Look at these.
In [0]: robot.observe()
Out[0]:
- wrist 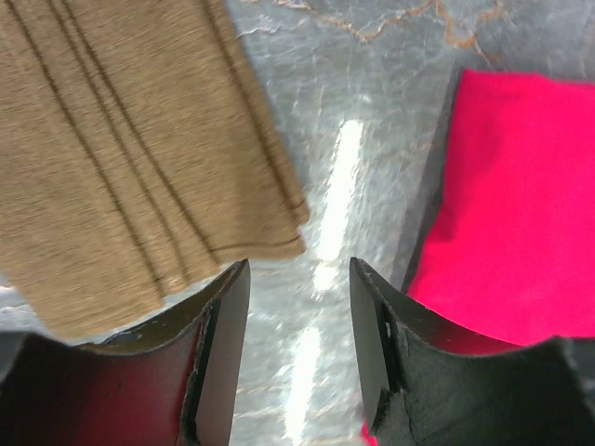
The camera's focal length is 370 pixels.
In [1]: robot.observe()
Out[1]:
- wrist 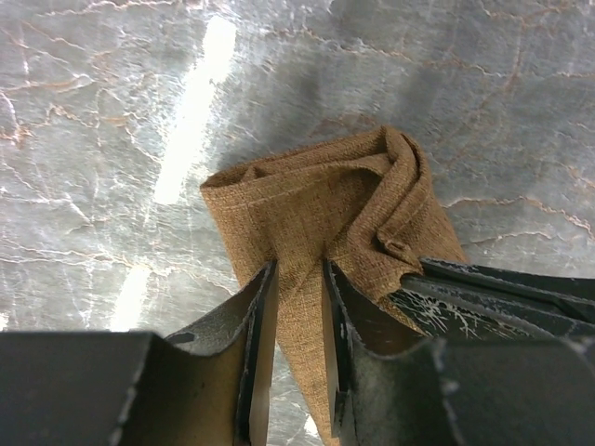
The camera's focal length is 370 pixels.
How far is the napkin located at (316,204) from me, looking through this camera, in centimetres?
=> 13.8 centimeters
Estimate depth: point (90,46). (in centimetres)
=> 12.7 centimeters
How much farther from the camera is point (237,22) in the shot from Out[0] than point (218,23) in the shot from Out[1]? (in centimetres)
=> 3.4 centimeters
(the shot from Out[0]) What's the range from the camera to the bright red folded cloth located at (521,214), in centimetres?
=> 18.0 centimeters
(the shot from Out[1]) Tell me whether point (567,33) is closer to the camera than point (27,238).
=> Yes
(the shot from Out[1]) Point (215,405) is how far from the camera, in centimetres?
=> 5.7 centimeters
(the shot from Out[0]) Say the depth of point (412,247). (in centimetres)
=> 21.7 centimeters
